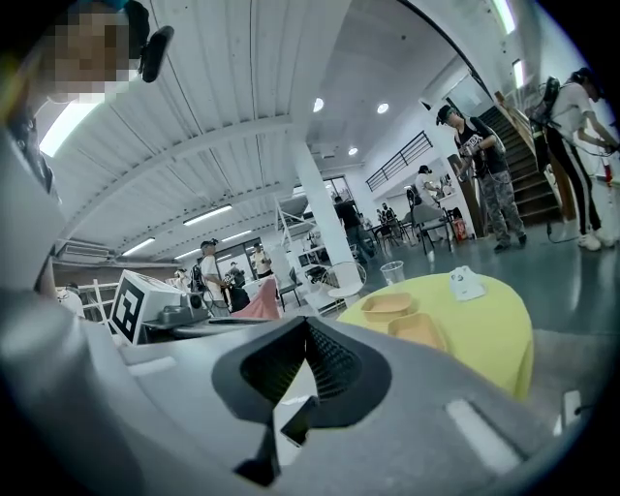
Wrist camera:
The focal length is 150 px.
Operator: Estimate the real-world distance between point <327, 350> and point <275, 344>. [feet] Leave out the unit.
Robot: 0.1
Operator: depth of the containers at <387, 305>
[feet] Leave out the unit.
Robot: 1.6
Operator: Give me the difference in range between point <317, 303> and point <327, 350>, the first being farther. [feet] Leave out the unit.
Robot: 6.7
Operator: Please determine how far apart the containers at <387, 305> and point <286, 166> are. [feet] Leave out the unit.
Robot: 10.3
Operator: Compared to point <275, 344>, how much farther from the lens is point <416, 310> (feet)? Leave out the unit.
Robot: 1.0
